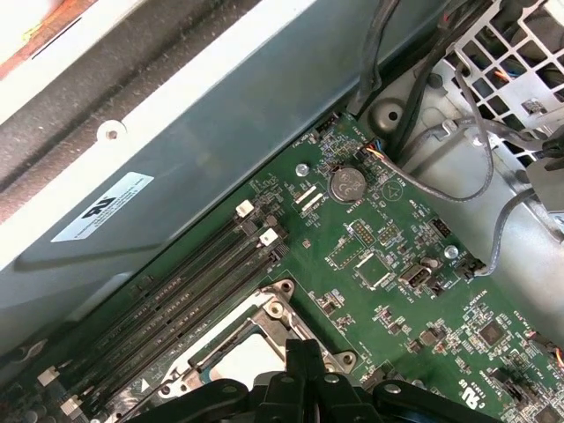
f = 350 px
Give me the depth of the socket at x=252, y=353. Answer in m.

Looks like 0.197 metres.

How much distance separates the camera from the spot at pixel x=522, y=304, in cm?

21.9 centimetres or so.

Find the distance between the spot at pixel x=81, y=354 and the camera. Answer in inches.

8.1 inches.

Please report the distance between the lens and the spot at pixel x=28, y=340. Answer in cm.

17.8 centimetres, roughly.

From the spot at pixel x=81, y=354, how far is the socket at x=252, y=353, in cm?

10.4 centimetres

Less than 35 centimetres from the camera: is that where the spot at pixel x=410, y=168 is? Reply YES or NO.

YES

